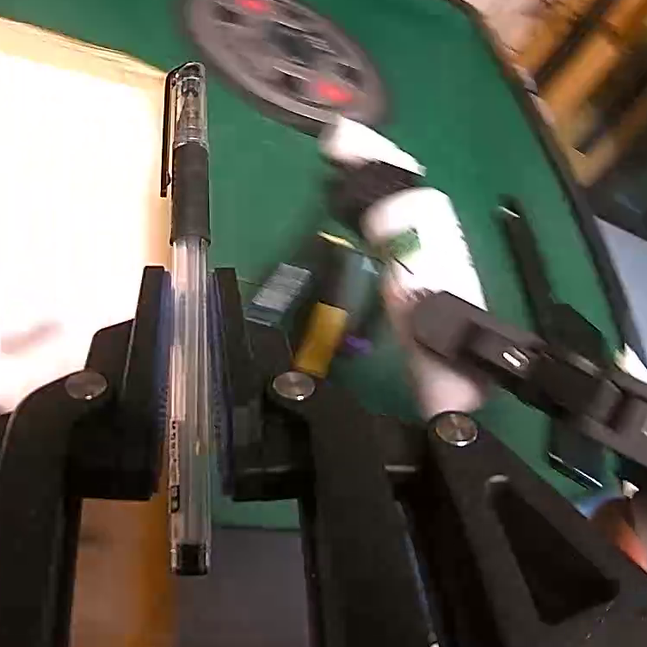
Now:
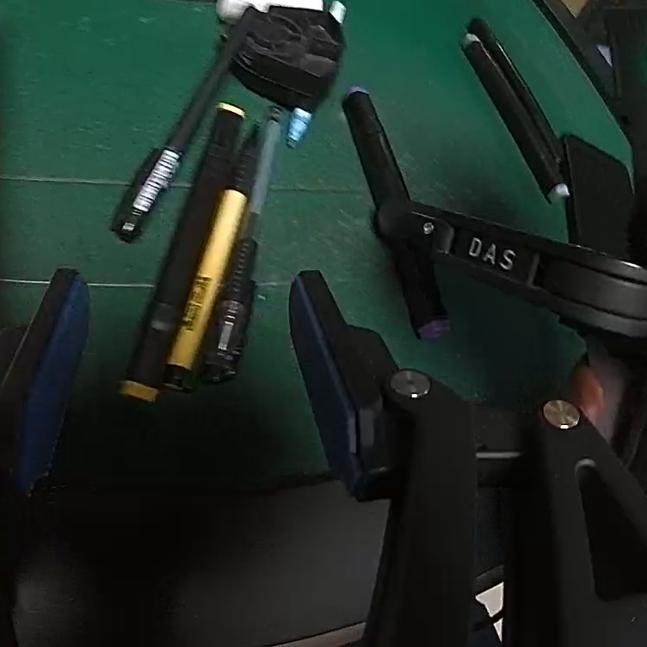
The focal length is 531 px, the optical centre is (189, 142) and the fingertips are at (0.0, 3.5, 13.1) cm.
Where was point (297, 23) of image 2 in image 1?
[395, 180]
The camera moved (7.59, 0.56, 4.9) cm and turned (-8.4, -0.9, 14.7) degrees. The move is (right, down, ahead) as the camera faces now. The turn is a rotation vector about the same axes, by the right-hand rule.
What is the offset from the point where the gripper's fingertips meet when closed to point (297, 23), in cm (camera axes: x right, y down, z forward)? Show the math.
Match in image 1: (395, 180)
Lens distortion: too large to triangulate
Depth ≈ 28.0 cm
Right of the camera ≈ 5.9 cm
Down from the camera ≈ -6.5 cm
From the fingertips = (right, down, depth) − fingertips = (5.9, -6.5, 28.0) − (0.0, 3.5, 13.1) = (5.9, -10.0, 14.9) cm
Would the fingertips close on that exact spot? no
